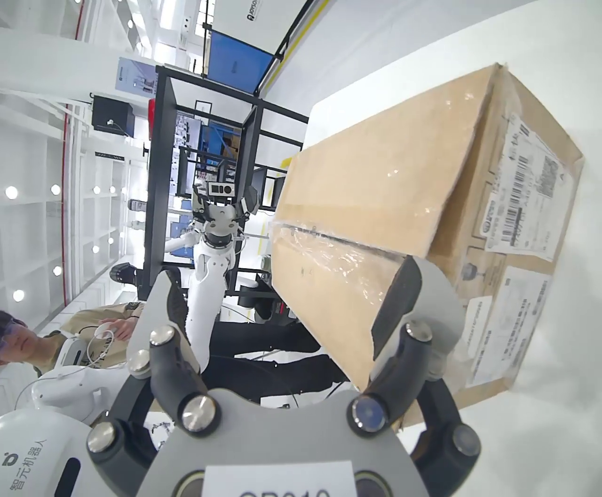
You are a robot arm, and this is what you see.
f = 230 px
Need the closer of the point at 286,381 and the point at 510,305 to the camera. -> point at 510,305
distance camera the box located at 385,188
Measure in metres. Number only. -> 0.177
Which one is more in the foreground, the point at 449,345 or the point at 472,61? -> point at 449,345
In this picture, how far from the camera is the point at 436,406 (metres)? Number only. -> 0.071
Range to the point at 444,209 (metres)? Number only. -> 0.137
Estimate the distance that separates the box located at 385,188 and the point at 510,305. Measure in metres. Number only. -> 0.131
I'm wondering how far the point at 449,345 is from the point at 436,406. Measure in metres. Number only. -> 0.020
How far into the scene is the point at 223,54, counting from the camera (metres)? Number only. -> 2.305
